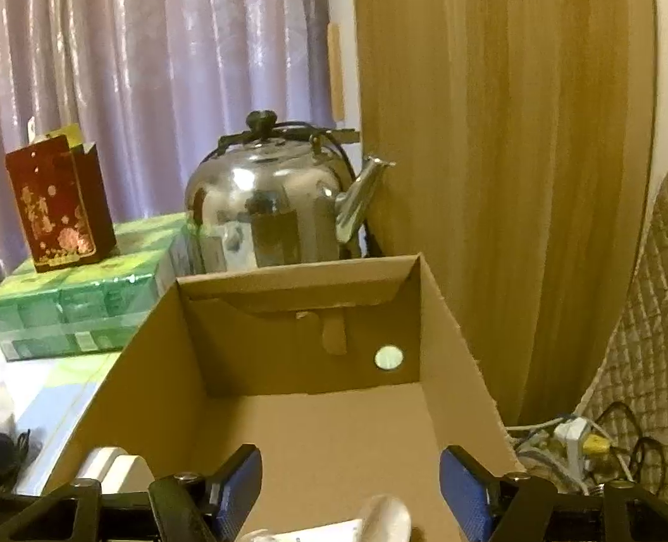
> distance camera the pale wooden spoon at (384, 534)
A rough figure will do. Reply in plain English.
Relative to the camera, the pale wooden spoon at (384, 534) sits at a depth of 26cm.
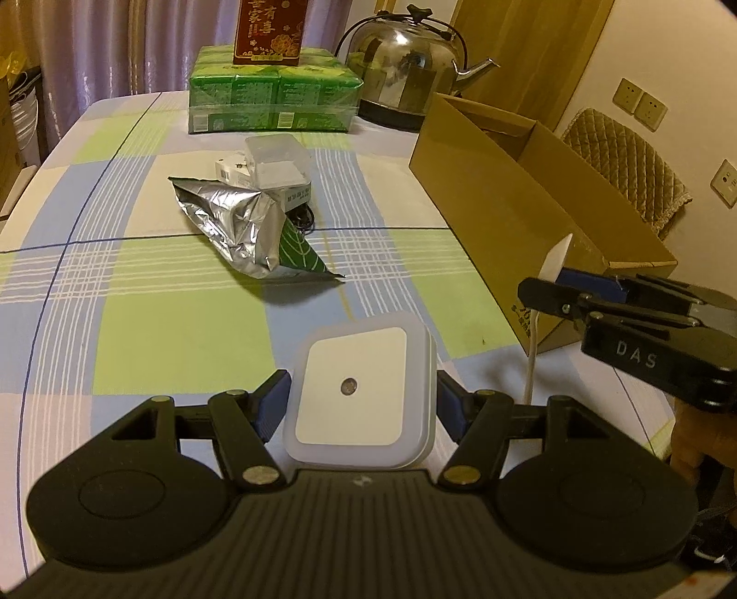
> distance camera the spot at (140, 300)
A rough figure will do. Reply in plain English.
Relative to the camera, the spot at (140, 300) sits at a depth of 25cm.
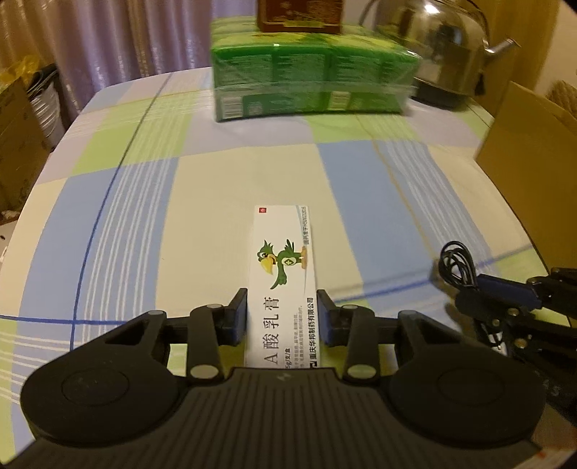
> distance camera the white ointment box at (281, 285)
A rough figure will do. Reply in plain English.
Relative to the camera, the white ointment box at (281, 285) sits at a depth of 15cm.
